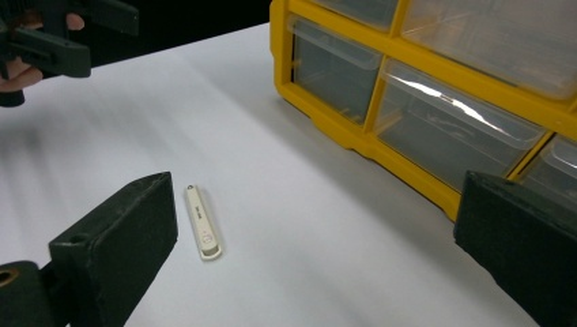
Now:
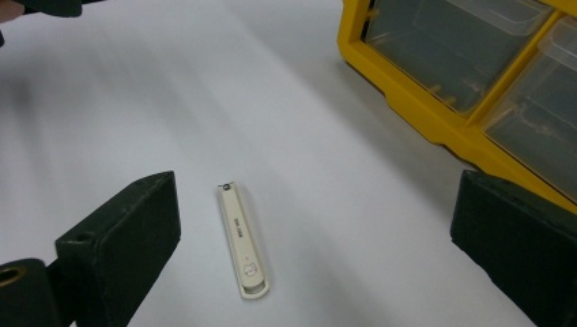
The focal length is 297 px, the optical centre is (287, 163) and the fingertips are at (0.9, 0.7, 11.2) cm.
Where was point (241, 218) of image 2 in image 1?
[200, 206]
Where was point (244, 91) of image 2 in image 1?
[205, 124]
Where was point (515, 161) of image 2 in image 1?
[398, 154]
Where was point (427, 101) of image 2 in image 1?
[338, 119]
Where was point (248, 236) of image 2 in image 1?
[205, 218]
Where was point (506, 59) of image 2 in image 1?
[372, 85]
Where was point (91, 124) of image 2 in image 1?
[87, 155]
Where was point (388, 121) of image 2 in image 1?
[314, 137]
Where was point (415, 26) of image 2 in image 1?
[332, 70]
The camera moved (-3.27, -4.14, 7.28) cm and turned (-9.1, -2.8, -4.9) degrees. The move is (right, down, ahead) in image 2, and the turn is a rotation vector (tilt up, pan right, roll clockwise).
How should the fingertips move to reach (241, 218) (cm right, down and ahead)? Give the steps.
Same point in image 1: (200, 206)
Lens distortion: small
Corrected for the turn = (200, 206) rotated by (9.1, 2.8, 4.9) degrees = (215, 152)
Disparity in y = 152 - 218 = -66 px
Pixels from centre = 152 - 163 = -11 px
Depth = (focal length * move down - pixels from centre * move ahead) / disparity = (297 * (-4.14) - (-11) * 7.28) / (-66) = (-1229.58 - (-80.08)) / (-66) = -1149.5 / (-66) = 17.4 cm
Right of the camera = (x - centre x) * depth / focal length = (241 - 287) * 17.4 / 297 = -2.7 cm
Down from the camera = (y - centre y) * depth / focal length = (218 - 163) * 17.4 / 297 = 3.2 cm
From the fingertips = (right, down, depth) - fingertips = (-2.7, 3.2, 17.4) - (0.9, 0.7, 11.2) = (-3.6, 2.5, 6.2) cm
Between the fingers? no
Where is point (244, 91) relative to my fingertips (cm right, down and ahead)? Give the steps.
Same point in image 1: (205, 124)
Lens distortion: small
Corrected for the turn = (205, 124) rotated by (9.1, 2.8, 4.9) degrees = (224, 69)
Disparity in y = 69 - 91 = -22 px
Pixels from centre = 69 - 163 = -94 px
Depth = (focal length * move down - pixels from centre * move ahead) / disparity = (297 * (-4.14) - (-94) * 7.28) / (-22) = (-1229.58 - (-684.32)) / (-22) = -545.26 / (-22) = 24.8 cm
Right of the camera = (x - centre x) * depth / focal length = (244 - 287) * 24.8 / 297 = -3.6 cm
Down from the camera = (y - centre y) * depth / focal length = (91 - 163) * 24.8 / 297 = -6.0 cm
From the fingertips = (right, down, depth) - fingertips = (-3.6, -6.0, 24.8) - (0.9, 0.7, 11.2) = (-4.5, -6.7, 13.6) cm
Between the fingers? no
